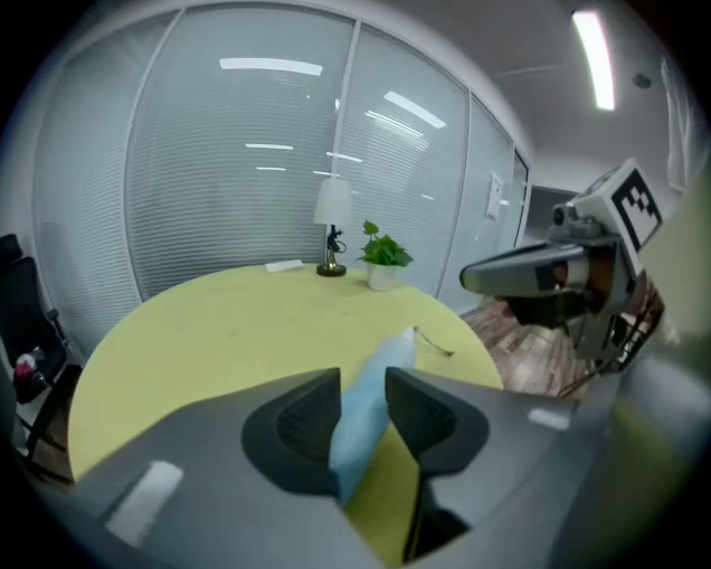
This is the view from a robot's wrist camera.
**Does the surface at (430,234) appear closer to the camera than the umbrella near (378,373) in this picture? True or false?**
False.

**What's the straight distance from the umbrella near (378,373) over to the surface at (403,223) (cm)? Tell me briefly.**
Around 106 centimeters, point to point.

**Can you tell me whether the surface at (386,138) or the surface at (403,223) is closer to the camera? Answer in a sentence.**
The surface at (386,138) is in front.

